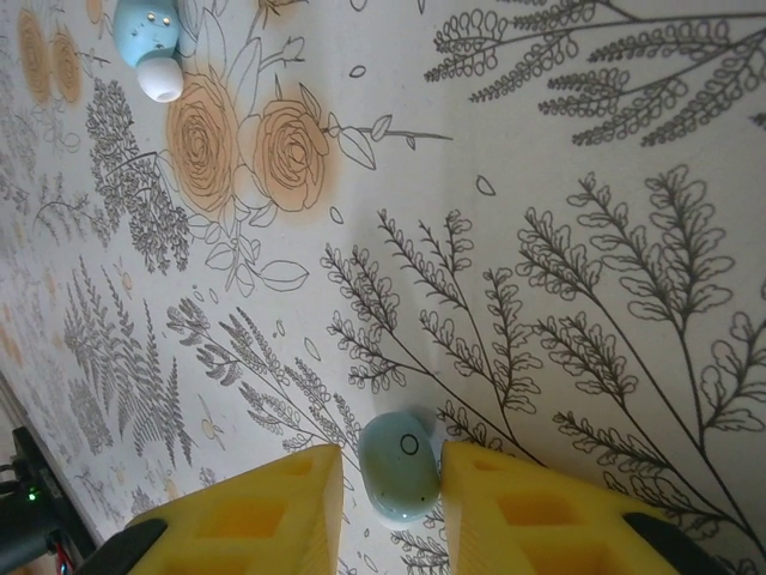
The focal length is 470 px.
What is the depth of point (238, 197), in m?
0.129
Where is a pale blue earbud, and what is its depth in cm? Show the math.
Position in the image: (401, 465)
Opposite edges: (384, 413), (414, 521)
Apparent size = √((414 − 384)² + (521 − 413)²) = 112 px
True size ≈ 2.2 cm
Distance = focal length × true size ÷ apparent size = 470 × 2.2 ÷ 112 = 9.2 cm
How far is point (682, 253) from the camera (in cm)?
6.3
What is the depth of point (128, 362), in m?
0.219
